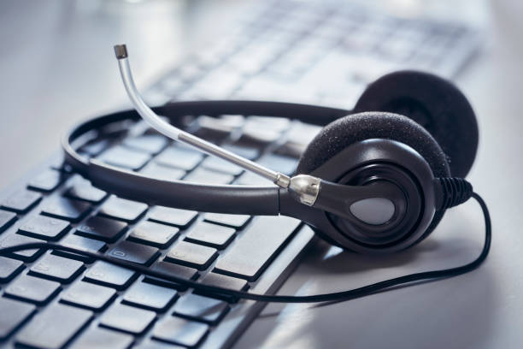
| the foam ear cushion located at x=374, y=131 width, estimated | 5.1 centimetres |
